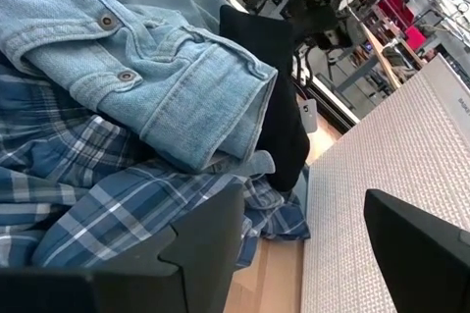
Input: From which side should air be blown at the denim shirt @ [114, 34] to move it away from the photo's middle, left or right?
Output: right
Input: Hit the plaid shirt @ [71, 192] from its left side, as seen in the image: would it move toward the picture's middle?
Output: yes
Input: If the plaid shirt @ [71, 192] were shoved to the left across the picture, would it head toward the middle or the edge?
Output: the edge
